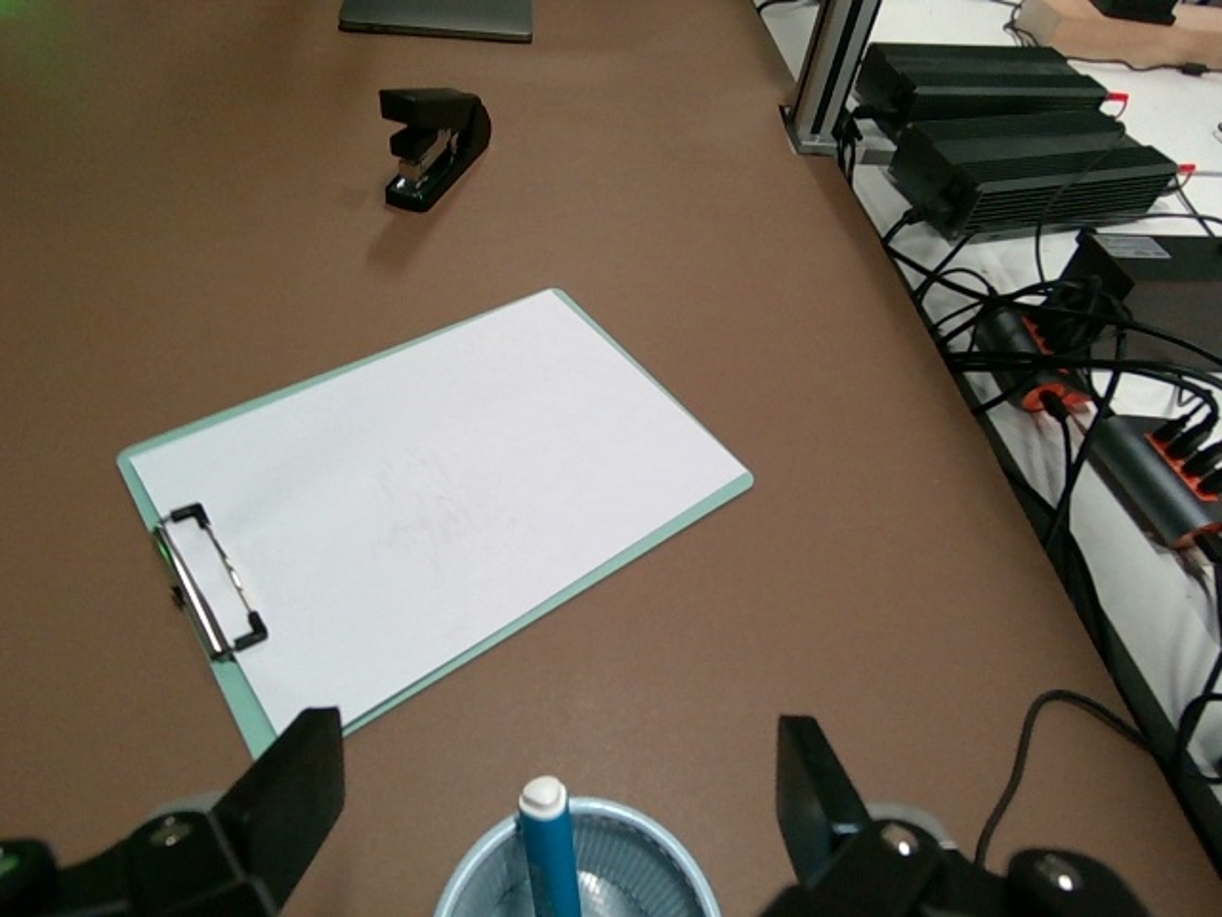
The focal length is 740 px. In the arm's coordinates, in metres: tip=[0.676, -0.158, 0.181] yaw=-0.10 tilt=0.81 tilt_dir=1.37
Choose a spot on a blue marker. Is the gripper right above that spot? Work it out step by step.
Blue marker: at (547, 851)
Spot straight below the gripper: (554, 817)
Error right in the picture ~ -0.001 m
Error up in the picture ~ -0.007 m
Picture right, in the arm's axes = (cos(yaw), sin(yaw)) = (cos(-0.10), sin(-0.10)) = (0.995, -0.100)
Picture up, in the arm's axes = (-sin(yaw), cos(yaw)) = (0.100, 0.995)
Move = error right * picture right + error up * picture up = -0.001 * (0.995, -0.100) + (-0.007) * (0.100, 0.995) = (-0.002, -0.007) m
Target = tip + move = (0.676, -0.158) + (-0.002, -0.007) = (0.674, -0.165) m
Length of the move = sqrt((-0.002)**2 + (-0.007)**2) = 0.007 m
Lined up (within 0.02 m)? 0.007 < 0.02, so yes
